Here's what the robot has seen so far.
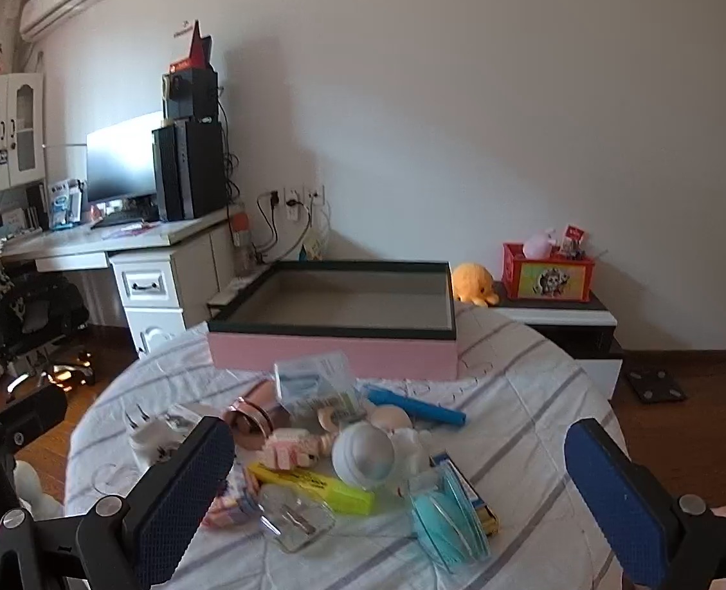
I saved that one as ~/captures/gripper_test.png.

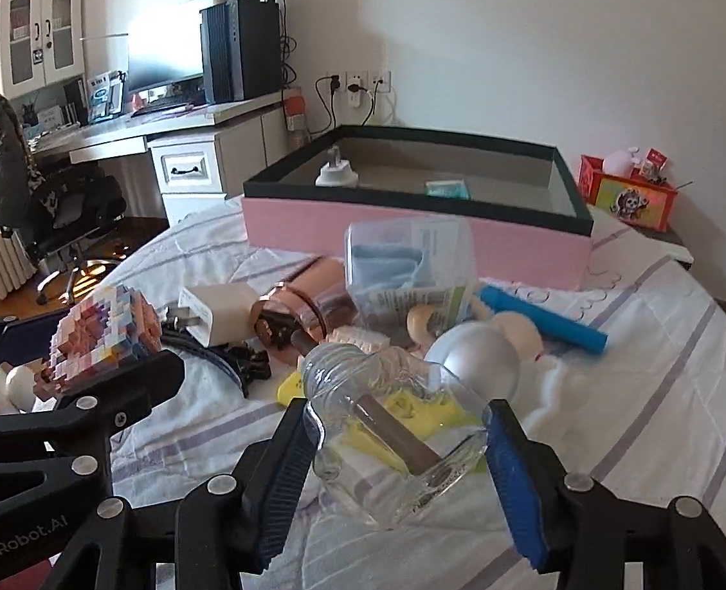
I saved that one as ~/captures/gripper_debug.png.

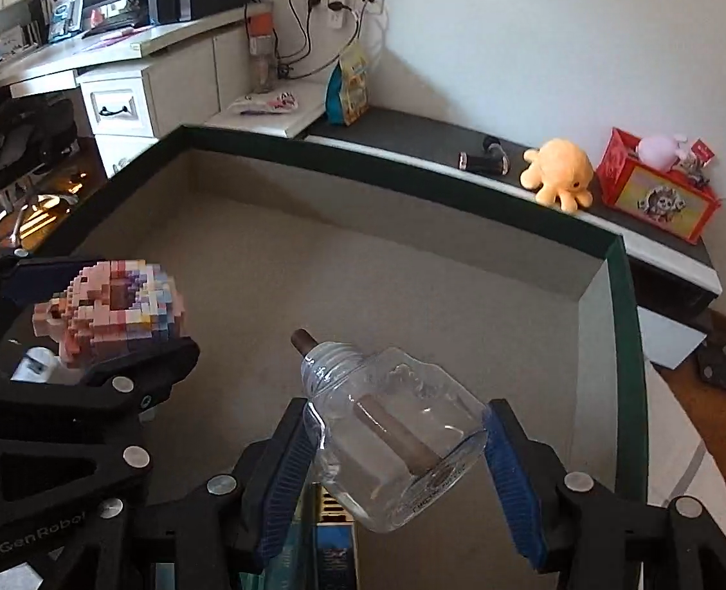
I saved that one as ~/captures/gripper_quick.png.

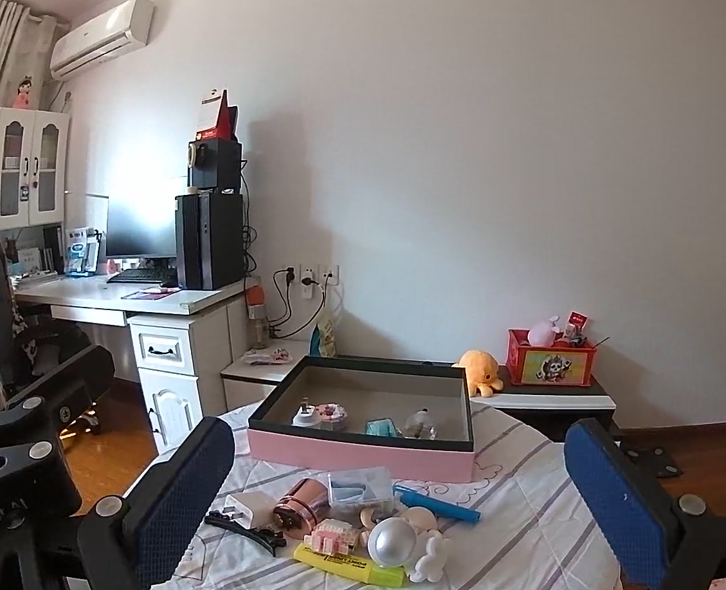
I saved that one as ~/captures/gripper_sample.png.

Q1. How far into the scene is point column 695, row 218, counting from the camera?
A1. 133 centimeters.

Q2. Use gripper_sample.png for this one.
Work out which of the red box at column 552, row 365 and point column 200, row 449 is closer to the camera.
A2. Point column 200, row 449.

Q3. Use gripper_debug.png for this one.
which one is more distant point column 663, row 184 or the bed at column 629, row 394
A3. Point column 663, row 184.

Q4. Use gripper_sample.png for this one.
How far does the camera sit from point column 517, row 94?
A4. 142 centimeters.

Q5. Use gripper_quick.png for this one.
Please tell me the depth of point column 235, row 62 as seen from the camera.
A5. 98 centimeters.

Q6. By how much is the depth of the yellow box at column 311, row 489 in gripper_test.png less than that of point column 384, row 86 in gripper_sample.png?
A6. 126 centimeters.

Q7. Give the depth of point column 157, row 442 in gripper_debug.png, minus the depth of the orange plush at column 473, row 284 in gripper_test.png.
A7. -114 centimeters.

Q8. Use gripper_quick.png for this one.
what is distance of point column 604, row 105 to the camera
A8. 88 centimeters.

